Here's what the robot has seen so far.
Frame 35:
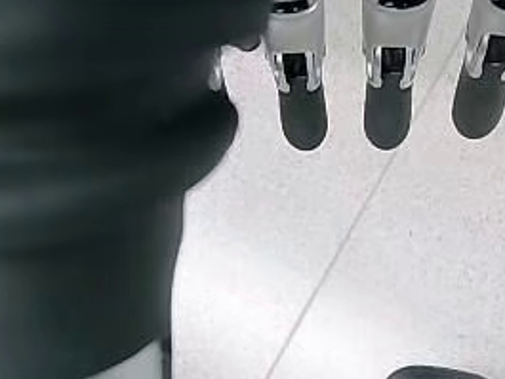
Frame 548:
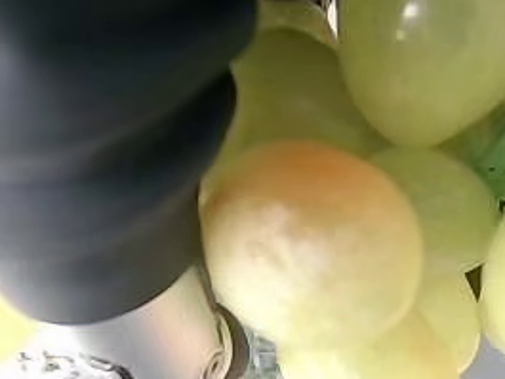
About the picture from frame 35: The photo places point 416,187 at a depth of 0.637 meters.
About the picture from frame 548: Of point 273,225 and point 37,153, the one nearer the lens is point 37,153.
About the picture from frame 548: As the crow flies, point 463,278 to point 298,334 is 0.039 meters.
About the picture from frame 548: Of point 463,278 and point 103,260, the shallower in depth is point 103,260.
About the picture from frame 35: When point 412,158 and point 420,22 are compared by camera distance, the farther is point 412,158.
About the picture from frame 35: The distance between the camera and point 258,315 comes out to 0.655 meters.
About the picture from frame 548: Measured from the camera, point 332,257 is 0.073 meters away.
